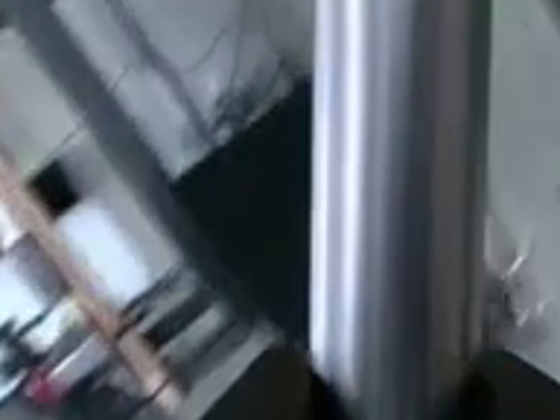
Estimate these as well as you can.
Q: distance between pixel 39,62 and pixel 269,42? Reply in plain English. Answer: Taking depth into account, pixel 39,62 and pixel 269,42 are 0.63 metres apart.
Estimate the distance between the camera and pixel 234,199. Reply in plain English. Answer: In camera coordinates, pixel 234,199 has a depth of 2.25 metres.
Is pixel 395,21 farther from the camera than pixel 287,56? (yes/no) Answer: no
Compute the depth difference, pixel 39,62 minus pixel 503,401. Reply in plain English. Answer: How much farther pixel 39,62 is than pixel 503,401 from the camera: 2.42 metres.
Which is closer: pixel 371,272, pixel 269,42? Reply in plain English. Answer: Comparing pixel 371,272 with pixel 269,42, the nearer to the camera is pixel 371,272.
Tell me how far it is between pixel 234,199 and pixel 371,272. Reply in plain English. Answer: The Euclidean distance from pixel 234,199 to pixel 371,272 measures 2.16 metres.
